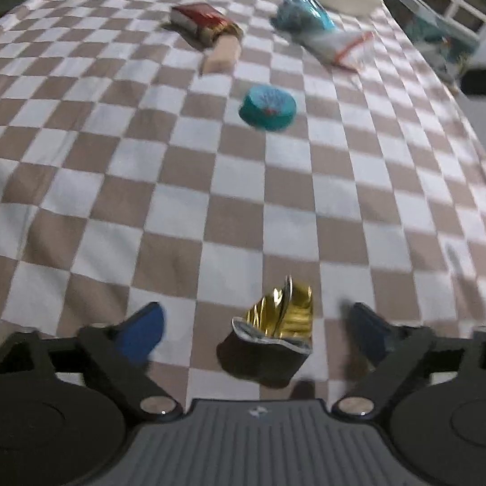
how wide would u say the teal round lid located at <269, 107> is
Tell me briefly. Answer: Something like 47 millimeters.
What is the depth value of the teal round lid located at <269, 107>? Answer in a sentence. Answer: It's roughly 278 millimeters from the lens.
